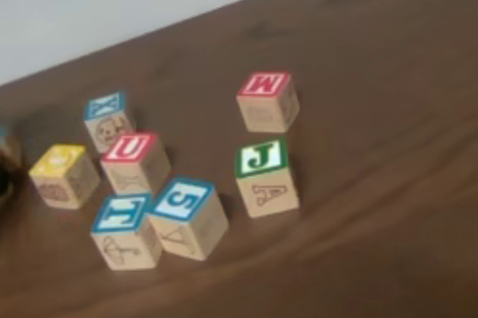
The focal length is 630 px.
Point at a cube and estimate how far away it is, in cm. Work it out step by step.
Position in the image: (123, 234)
Endpoints: (124, 195), (129, 269)
Apparent span = sqrt((129 - 124)^2 + (269 - 195)^2) = 74 px
Physical span ≈ 4.1 cm
Depth = focal length * physical span / apparent span = 630 * 4.1 / 74 = 34.9 cm
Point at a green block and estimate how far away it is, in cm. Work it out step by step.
Position in the image: (262, 158)
Endpoints: (236, 164), (286, 153)
Apparent span = sqrt((286 - 236)^2 + (164 - 153)^2) = 51 px
Physical span ≈ 2.9 cm
Depth = focal length * physical span / apparent span = 630 * 2.9 / 51 = 35.8 cm
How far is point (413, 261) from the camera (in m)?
0.301
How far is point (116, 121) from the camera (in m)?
0.445
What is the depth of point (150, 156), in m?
0.394
